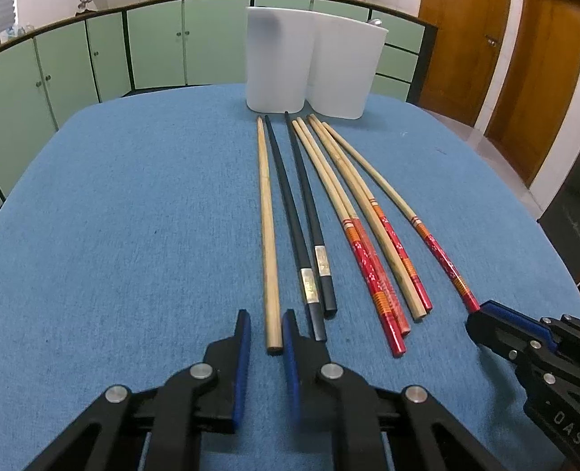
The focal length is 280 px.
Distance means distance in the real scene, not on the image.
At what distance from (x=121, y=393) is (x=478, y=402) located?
0.165 metres

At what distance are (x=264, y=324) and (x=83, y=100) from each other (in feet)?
5.961

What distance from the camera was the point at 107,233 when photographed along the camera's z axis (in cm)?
15.3

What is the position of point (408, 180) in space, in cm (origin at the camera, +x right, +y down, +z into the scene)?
(10.9, -5.1, 23.2)

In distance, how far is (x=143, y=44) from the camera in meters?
1.422

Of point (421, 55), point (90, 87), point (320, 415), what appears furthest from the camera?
point (421, 55)

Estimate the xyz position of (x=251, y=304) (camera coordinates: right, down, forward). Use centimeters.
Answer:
(-1.9, 3.4, 13.3)

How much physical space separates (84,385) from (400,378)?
15.4 cm

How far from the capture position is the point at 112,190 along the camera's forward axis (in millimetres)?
182

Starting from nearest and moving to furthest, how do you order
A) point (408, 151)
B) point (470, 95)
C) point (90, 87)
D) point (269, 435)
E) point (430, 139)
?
point (269, 435) → point (408, 151) → point (430, 139) → point (90, 87) → point (470, 95)

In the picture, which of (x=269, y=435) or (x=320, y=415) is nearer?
(x=320, y=415)

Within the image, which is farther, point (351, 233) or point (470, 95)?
point (470, 95)

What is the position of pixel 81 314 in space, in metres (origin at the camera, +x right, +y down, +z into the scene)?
(-0.112, 0.041, 0.113)

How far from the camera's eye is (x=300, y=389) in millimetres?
71

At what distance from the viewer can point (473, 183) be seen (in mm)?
257

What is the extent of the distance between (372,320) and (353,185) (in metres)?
0.109

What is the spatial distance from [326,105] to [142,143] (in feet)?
0.675

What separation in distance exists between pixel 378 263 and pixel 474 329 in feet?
0.244

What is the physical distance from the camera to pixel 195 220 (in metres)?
0.168

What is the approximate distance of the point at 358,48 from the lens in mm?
237

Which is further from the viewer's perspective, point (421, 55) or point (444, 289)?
point (421, 55)

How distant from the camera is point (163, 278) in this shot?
0.137m

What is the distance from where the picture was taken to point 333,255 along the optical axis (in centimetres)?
16.1
